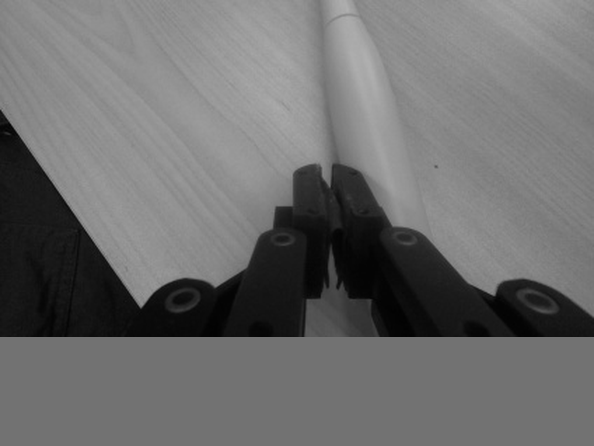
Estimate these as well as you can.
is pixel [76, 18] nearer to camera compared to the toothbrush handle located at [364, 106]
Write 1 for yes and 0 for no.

0

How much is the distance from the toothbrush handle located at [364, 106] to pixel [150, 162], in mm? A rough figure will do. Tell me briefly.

Approximately 94 mm.

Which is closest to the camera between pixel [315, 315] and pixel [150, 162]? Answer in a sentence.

Pixel [315, 315] is in front.

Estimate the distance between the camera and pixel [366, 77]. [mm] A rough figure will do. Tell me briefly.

120 mm.

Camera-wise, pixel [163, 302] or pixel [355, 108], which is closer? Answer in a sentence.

Pixel [163, 302] is nearer the lens.

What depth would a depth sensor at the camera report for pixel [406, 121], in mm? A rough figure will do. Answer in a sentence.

It's roughly 131 mm from the lens.

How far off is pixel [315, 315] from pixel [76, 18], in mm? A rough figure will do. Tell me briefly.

approx 177 mm

